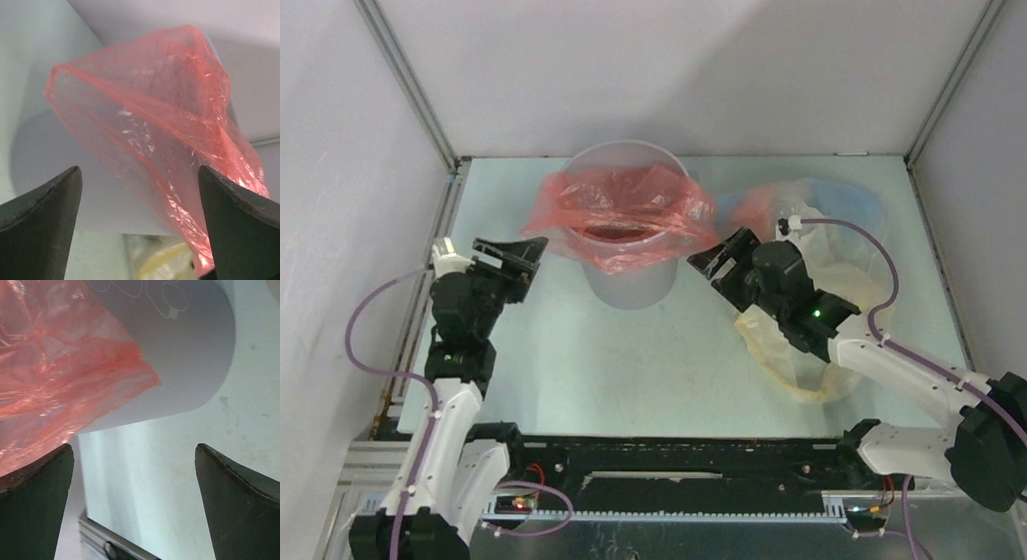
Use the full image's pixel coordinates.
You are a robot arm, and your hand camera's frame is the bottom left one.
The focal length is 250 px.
Input: Is the pointing axis of your fingers within 4 cm of the red bag at 31,368?
Output: no
Input: What forward distance along the tool axis separates the fingertips from the red bag at 31,368, in cm? A rough figure will do. Leave out the unit.
Output: 3
